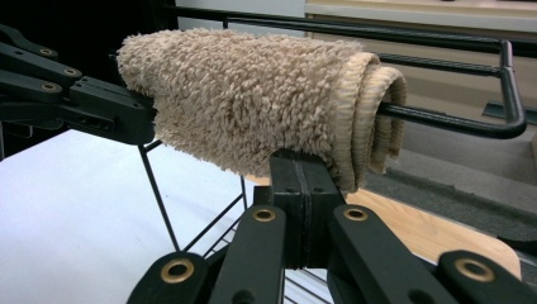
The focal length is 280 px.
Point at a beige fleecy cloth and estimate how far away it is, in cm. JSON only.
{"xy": [256, 95], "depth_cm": 11.5}
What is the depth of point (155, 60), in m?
0.14
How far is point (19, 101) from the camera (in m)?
0.12
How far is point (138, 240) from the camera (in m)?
0.37
